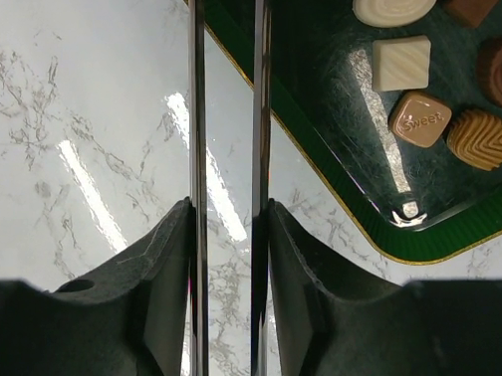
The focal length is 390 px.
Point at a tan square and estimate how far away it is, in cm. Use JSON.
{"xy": [420, 117], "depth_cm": 20.2}
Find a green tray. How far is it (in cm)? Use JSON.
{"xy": [380, 177], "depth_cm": 22.8}
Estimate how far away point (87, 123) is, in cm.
25.8
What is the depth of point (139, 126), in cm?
25.1
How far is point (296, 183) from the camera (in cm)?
24.3
